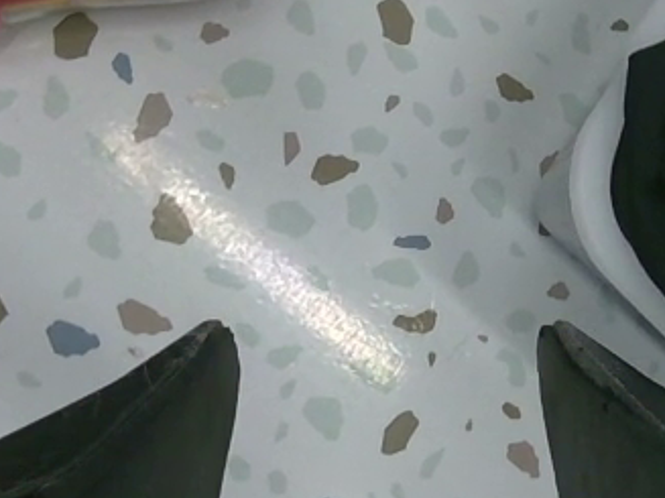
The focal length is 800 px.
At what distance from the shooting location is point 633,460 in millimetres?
90

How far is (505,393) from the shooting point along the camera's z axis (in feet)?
1.15

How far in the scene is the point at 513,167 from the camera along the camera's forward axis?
0.35 m

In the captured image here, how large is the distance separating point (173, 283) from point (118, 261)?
0.072 ft

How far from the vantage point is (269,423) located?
1.059 feet

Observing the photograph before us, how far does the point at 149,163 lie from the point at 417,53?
123 millimetres

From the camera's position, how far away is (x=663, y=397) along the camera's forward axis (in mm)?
102

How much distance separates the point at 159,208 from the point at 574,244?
17.2 centimetres

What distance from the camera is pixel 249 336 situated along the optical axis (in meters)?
0.32

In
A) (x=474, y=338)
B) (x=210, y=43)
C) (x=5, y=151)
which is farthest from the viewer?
(x=474, y=338)

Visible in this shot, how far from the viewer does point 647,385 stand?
10.7 cm

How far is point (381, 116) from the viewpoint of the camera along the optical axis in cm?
33.9

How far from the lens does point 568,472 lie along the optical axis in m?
0.12

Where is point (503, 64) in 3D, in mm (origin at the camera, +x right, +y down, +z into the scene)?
(77, -83, 355)

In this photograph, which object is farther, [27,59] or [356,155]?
[356,155]

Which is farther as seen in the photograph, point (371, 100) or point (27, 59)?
point (371, 100)

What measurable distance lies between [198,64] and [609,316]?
0.706 ft

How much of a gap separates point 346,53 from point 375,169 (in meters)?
0.05

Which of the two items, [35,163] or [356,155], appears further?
[356,155]

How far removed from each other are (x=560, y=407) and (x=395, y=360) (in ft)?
0.68

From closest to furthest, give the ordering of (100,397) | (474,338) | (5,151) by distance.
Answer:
(100,397) → (5,151) → (474,338)

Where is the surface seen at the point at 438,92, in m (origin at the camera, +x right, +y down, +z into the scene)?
(0.046, -0.068, 0.346)

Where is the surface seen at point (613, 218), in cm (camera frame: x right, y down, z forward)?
(8.8, -1.0, 24.5)
